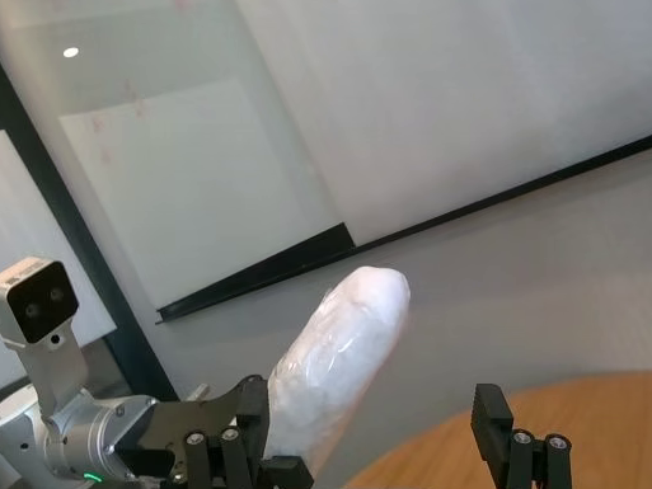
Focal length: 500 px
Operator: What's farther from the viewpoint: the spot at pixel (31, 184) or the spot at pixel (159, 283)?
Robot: The spot at pixel (31, 184)
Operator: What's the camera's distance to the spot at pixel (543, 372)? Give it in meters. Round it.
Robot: 0.7 m
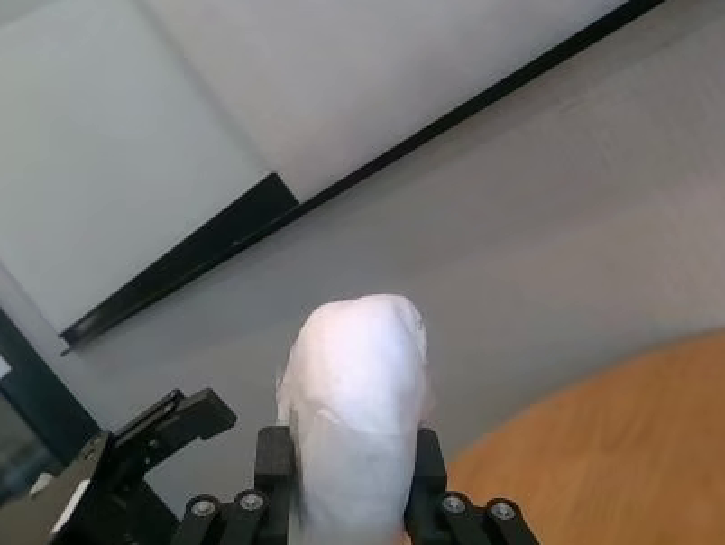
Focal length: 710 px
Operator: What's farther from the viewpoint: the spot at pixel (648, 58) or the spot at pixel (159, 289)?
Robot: The spot at pixel (159, 289)
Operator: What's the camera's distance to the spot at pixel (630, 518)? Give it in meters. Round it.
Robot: 0.4 m
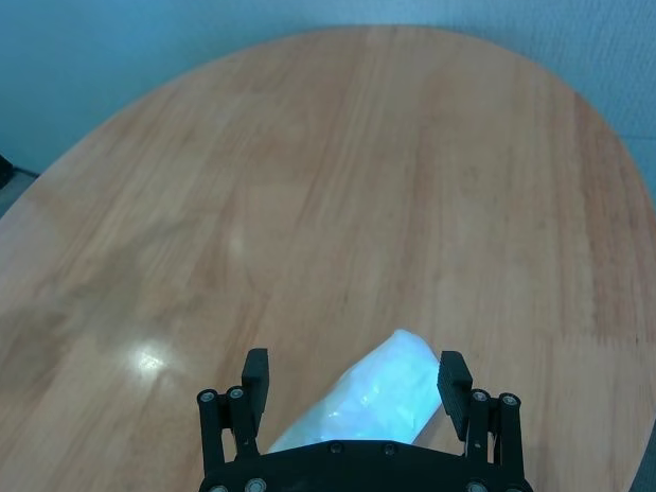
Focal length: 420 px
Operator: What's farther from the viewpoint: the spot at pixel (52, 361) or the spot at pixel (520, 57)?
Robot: The spot at pixel (520, 57)
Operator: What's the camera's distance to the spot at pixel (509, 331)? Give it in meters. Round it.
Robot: 0.2 m
